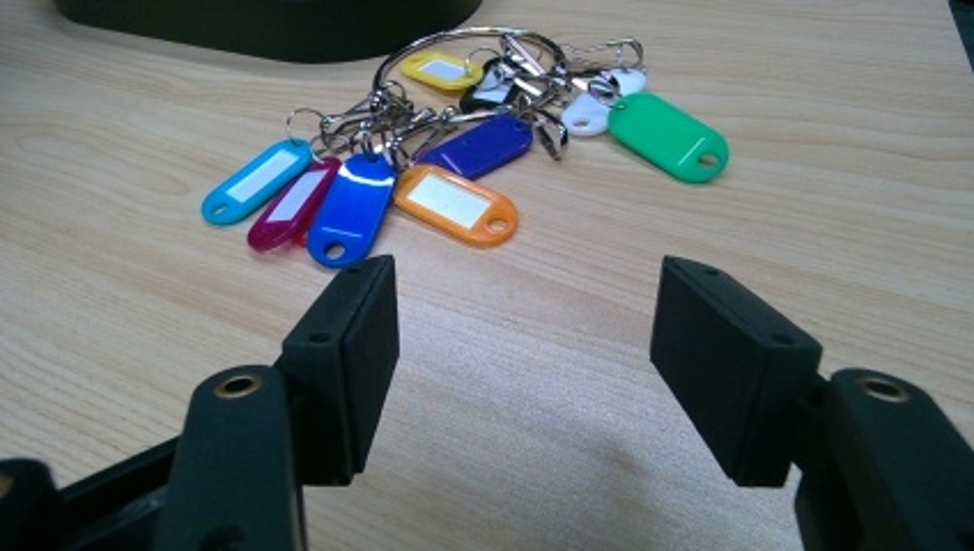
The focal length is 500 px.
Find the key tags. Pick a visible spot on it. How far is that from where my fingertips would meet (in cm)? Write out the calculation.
Where the fingertips would meet: pixel (525, 304), depth ≈ 11.2 cm
Key tags: pixel (460, 148), depth ≈ 18.7 cm
Ahead = object depth - fingertip depth = 18.7 - 11.2 = 7.5 cm
Right of the fingertips ≈ -1.8 cm
Down from the fingertips ≈ -5.4 cm
Total distance = √(ahead² + right² + down²) = √(7.5² + (-1.8)² + (-5.4)²) = 9.4 cm
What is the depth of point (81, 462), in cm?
12.5
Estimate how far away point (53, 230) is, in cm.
18.1
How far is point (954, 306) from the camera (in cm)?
13.9
